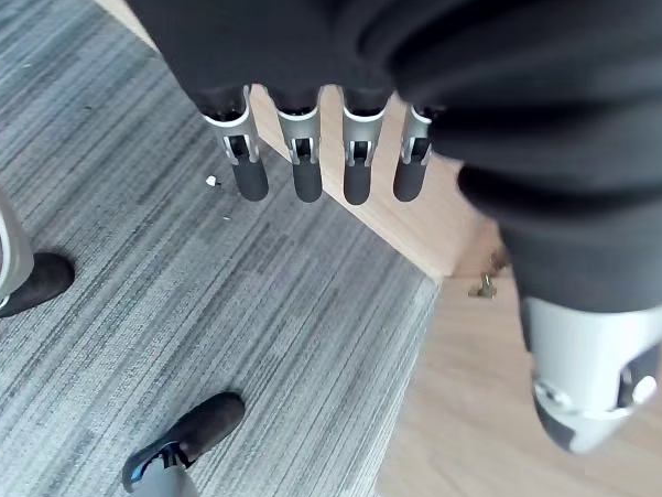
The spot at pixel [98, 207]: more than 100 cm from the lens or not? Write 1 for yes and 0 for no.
0

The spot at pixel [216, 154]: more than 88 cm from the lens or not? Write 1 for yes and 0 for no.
0

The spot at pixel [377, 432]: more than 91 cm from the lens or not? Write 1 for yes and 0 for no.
0

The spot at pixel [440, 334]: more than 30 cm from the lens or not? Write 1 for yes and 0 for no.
1

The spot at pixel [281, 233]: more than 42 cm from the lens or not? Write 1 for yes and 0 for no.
1

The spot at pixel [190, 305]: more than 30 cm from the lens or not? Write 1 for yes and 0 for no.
1

